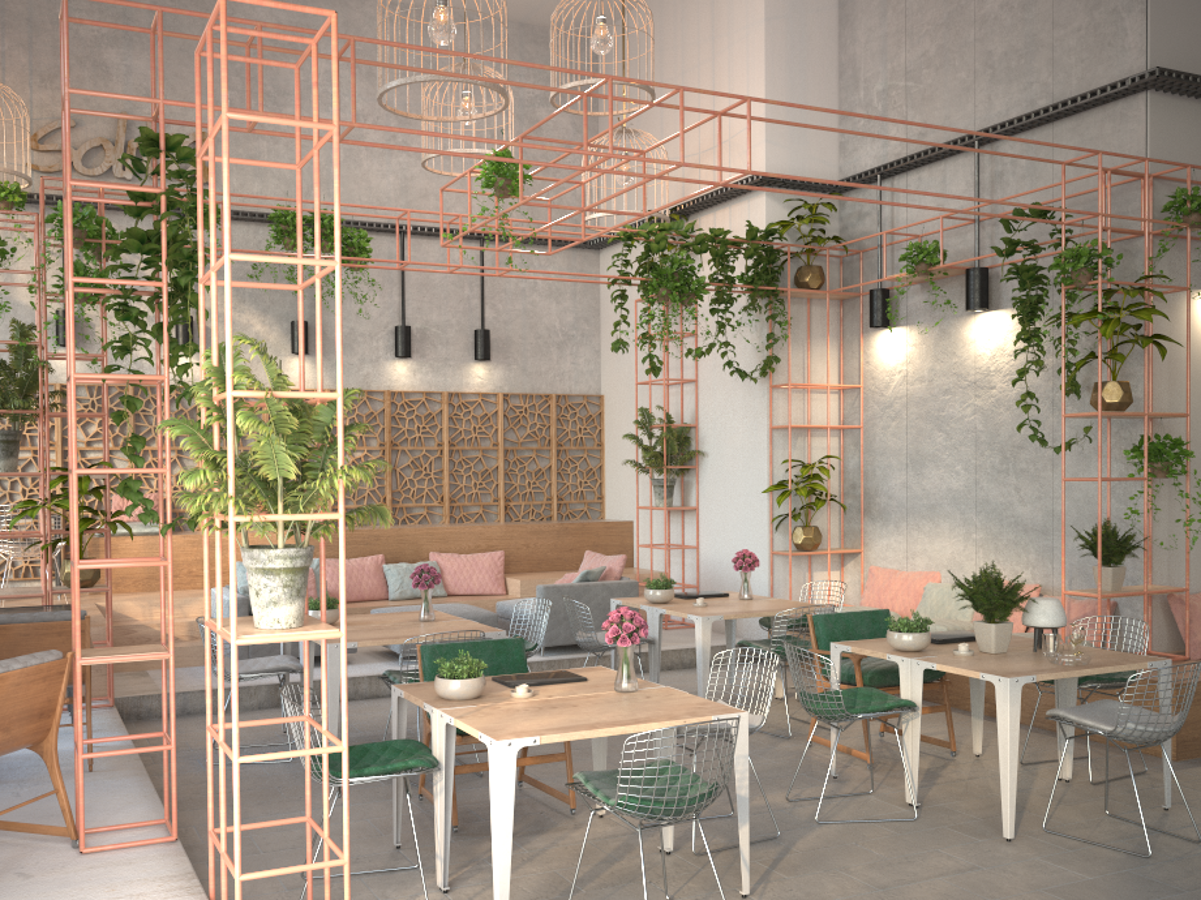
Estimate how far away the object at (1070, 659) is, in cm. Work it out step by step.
Edges: (1052, 660), (1090, 656)
Physical size ≈ 20.2 cm
Size in the image = √((1090 - 1052)² + (660 - 656)²) = 38 px
Focal length ≈ 1160 px
Distance = focal length × physical size / size in the image = 1160 × 20.2 / 38 = 616.6 cm
